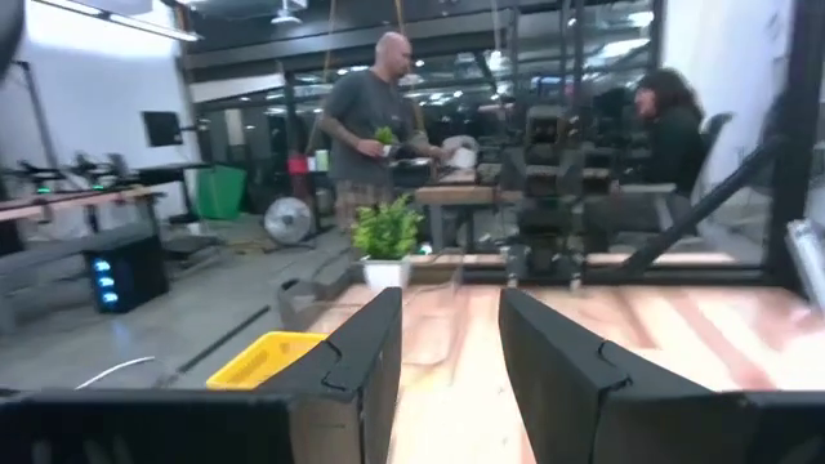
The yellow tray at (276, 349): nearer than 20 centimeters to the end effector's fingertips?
no

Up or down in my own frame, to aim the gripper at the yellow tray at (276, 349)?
down

